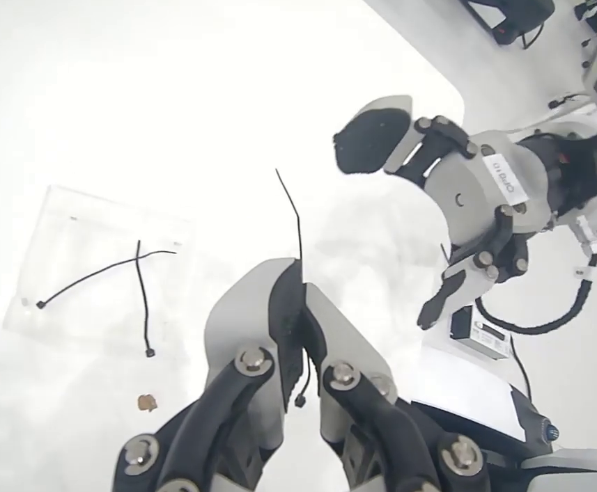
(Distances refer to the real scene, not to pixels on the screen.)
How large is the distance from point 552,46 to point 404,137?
345.1 centimetres

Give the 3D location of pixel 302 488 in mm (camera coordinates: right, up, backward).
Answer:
(4, -206, -258)

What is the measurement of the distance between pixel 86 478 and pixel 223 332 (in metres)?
0.21

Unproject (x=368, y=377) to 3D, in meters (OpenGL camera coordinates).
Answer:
(0.019, -0.035, -0.086)

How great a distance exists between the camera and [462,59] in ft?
6.31

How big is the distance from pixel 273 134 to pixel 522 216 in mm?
241

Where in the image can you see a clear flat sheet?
(54, 223)

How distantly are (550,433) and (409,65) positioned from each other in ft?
3.04

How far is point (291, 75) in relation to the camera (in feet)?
1.27

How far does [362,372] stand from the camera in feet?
0.29

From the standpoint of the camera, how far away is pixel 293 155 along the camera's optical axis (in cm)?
35.7

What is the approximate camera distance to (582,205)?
0.22 m

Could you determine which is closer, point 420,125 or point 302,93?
point 420,125

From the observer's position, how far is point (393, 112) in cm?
19.4

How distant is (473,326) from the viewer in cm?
120.9

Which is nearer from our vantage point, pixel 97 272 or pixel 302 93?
pixel 97 272

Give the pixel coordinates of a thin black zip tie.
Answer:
(299, 241)

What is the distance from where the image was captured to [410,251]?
399mm

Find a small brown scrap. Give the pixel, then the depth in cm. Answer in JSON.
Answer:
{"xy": [147, 401], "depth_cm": 22.8}

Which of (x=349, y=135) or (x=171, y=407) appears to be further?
(x=171, y=407)
